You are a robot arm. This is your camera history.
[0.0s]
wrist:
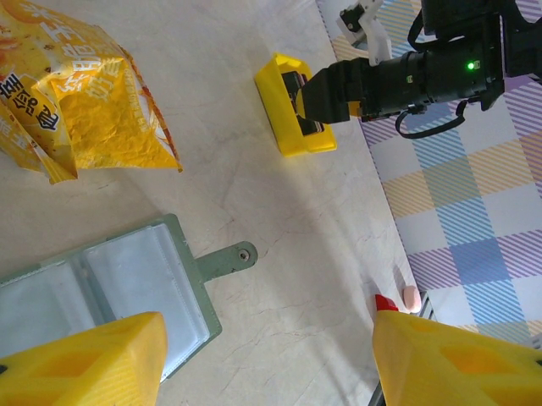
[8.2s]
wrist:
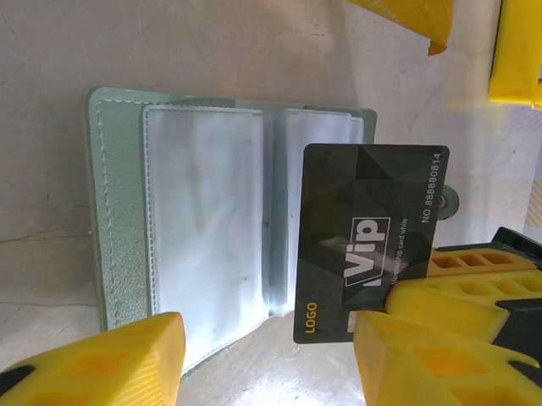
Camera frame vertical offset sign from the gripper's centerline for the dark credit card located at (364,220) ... Up.
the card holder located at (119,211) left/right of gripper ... Left.
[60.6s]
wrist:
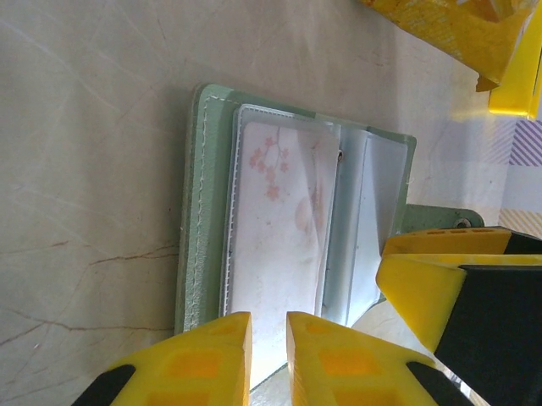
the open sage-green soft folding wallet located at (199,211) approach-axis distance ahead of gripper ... 0.8 centimetres.
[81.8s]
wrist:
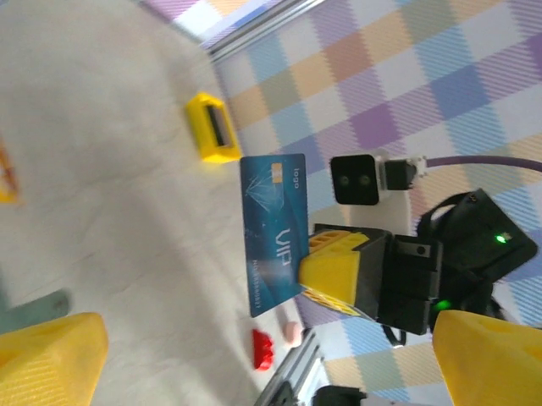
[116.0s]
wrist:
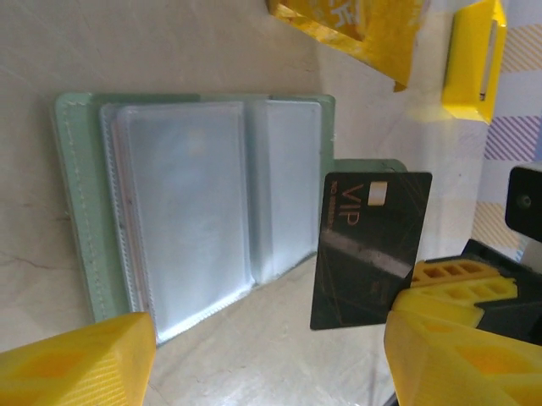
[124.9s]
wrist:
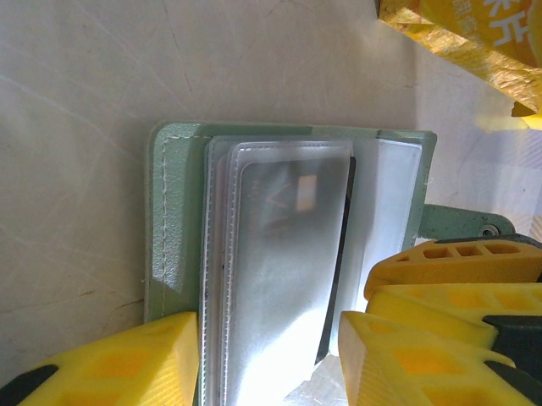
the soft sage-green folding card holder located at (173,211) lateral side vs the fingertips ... Left.
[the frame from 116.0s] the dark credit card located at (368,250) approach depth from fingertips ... 7.0 centimetres.
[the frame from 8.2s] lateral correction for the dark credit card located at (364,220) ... Right.
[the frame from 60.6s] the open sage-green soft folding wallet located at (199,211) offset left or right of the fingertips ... 1.8 centimetres left.
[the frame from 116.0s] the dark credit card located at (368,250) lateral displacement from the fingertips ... 5.0 centimetres right.
